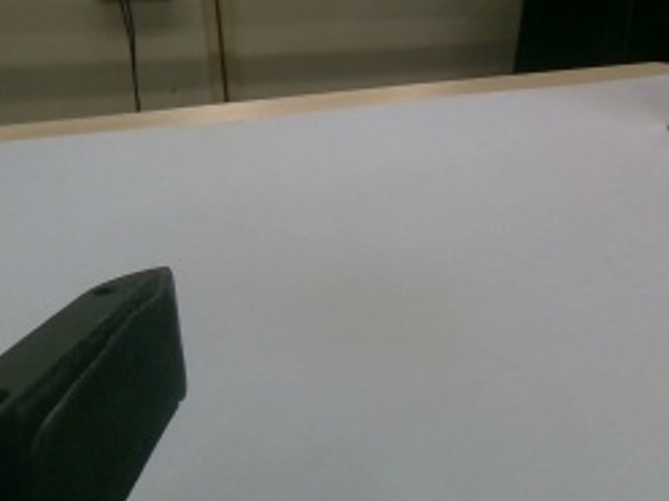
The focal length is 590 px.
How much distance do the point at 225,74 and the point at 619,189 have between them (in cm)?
134.0

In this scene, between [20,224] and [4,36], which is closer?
[20,224]

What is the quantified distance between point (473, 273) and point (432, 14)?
1607mm

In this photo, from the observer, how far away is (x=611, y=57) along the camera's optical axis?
1375 millimetres

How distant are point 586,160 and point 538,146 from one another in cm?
3.6

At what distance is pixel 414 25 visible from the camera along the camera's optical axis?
5.537 ft

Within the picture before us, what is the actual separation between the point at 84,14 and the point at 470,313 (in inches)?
53.24

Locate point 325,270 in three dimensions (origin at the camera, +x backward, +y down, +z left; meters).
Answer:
(-0.272, 0.009, 0.004)

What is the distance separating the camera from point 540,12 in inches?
55.59

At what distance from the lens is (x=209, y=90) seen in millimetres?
1538

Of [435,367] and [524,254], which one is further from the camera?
[524,254]

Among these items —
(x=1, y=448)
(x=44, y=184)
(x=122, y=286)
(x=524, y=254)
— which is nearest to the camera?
(x=1, y=448)

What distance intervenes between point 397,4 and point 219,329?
1586 mm

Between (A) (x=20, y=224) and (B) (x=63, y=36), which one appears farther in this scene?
(B) (x=63, y=36)

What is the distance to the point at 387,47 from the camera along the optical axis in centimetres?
168.8

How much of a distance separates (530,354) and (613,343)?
1.46 inches

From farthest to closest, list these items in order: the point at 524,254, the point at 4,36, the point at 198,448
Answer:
the point at 4,36 → the point at 524,254 → the point at 198,448

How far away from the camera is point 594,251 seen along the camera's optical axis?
0.930 ft

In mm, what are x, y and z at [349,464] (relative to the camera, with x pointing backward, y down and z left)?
(-182, 67, -5)

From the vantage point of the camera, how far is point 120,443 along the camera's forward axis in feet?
0.26

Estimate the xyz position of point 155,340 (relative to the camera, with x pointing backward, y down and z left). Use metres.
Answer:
(-0.087, 0.013, 0.025)

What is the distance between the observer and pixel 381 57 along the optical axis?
169.7 cm

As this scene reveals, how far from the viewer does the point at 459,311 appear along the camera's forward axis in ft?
0.81
